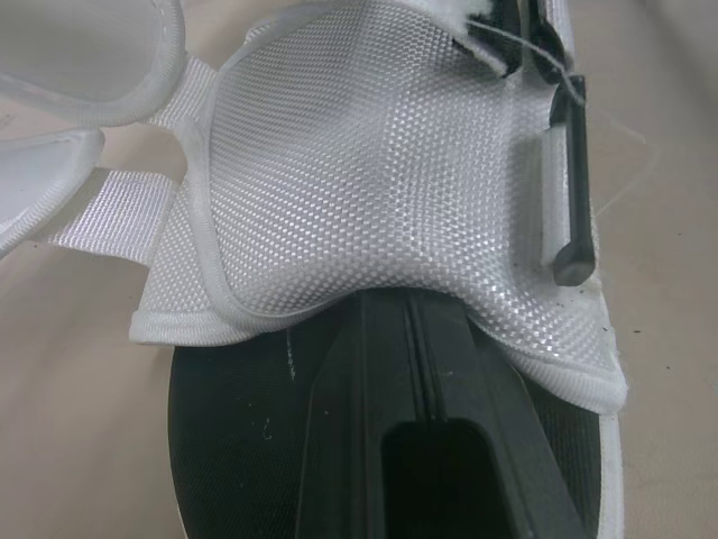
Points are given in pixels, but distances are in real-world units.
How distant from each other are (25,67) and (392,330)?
4.17 inches

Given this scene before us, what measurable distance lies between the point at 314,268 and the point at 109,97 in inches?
3.34

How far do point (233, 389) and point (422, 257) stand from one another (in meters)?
0.052

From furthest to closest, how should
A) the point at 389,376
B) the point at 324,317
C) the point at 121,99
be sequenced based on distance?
the point at 121,99 → the point at 324,317 → the point at 389,376

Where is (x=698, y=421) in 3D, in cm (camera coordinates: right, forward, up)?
(6.2, 8.0, -2.8)

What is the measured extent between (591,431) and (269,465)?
0.060 meters

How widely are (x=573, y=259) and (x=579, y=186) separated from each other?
0.042 feet

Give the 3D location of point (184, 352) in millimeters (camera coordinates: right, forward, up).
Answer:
(-41, 103, -19)

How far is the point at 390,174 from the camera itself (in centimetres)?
7.9

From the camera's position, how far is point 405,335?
0.208ft

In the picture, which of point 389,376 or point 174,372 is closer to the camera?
point 389,376

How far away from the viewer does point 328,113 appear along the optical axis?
9.6 cm

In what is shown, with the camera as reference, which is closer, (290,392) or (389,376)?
(389,376)

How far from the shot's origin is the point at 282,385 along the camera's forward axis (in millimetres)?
88

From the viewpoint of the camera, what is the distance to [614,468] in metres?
0.077

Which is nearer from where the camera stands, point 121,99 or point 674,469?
point 674,469

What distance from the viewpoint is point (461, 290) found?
0.227ft

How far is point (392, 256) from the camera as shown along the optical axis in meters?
0.072

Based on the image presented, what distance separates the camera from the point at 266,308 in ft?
0.279

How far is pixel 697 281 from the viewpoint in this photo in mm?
95

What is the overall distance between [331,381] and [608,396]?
4.9cm

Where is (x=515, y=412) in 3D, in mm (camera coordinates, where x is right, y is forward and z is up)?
(22, 61, -20)

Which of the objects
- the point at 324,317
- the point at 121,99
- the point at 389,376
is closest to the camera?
the point at 389,376
